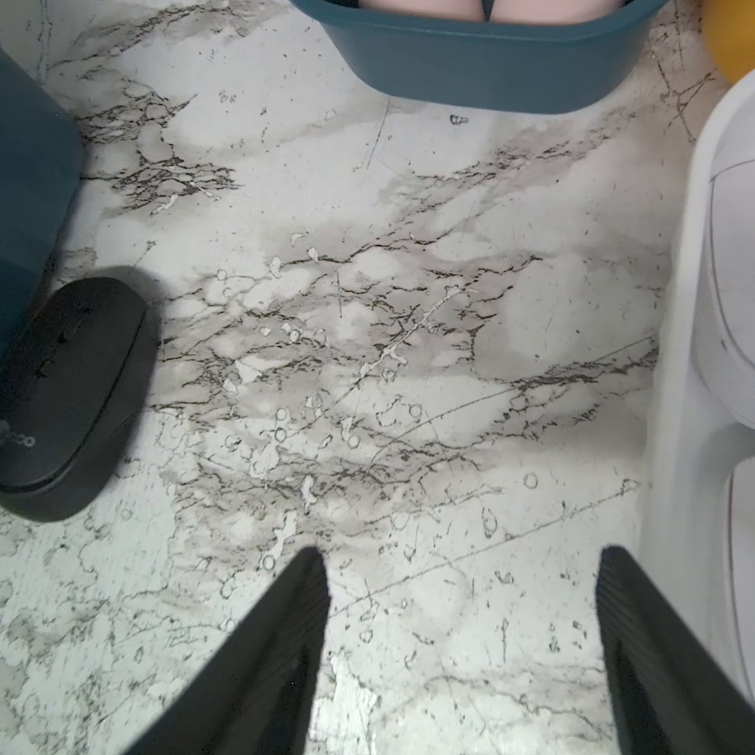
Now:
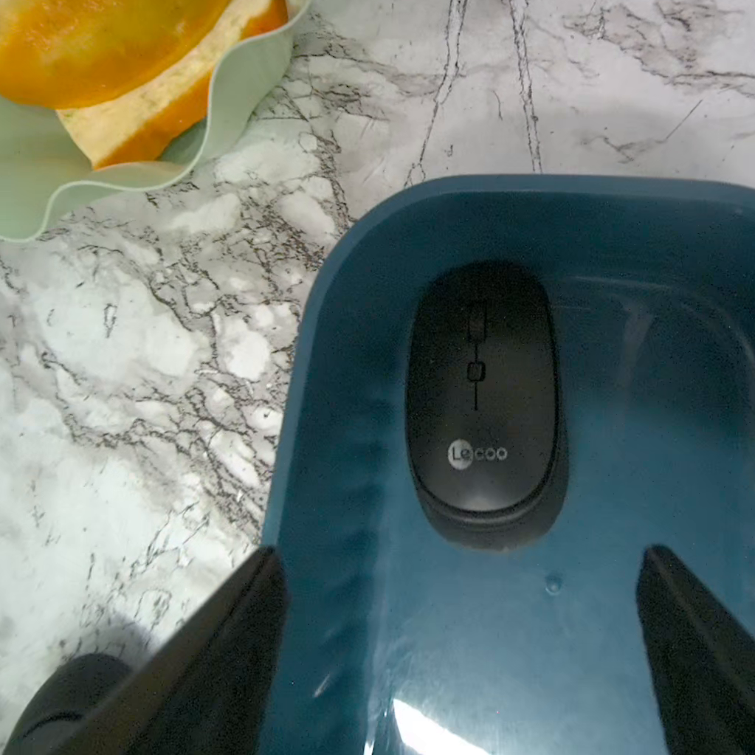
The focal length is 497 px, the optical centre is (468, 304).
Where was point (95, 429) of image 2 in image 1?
out of view
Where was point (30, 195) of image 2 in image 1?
out of view
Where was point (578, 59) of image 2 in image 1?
out of view
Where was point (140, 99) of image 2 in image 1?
out of view
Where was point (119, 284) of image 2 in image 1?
out of view
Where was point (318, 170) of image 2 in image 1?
out of view
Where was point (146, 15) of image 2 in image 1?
out of view
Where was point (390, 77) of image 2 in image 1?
out of view
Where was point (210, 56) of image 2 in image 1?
out of view
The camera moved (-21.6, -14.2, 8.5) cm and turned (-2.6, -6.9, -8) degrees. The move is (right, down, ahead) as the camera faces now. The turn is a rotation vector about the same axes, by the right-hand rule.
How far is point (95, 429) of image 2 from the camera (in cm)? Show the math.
Same point in image 1: out of view, so can't triangulate
Depth by eye ≈ 24.4 cm
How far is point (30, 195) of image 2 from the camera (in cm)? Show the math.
Same point in image 1: out of view, so can't triangulate
Depth by eye ≈ 21.9 cm
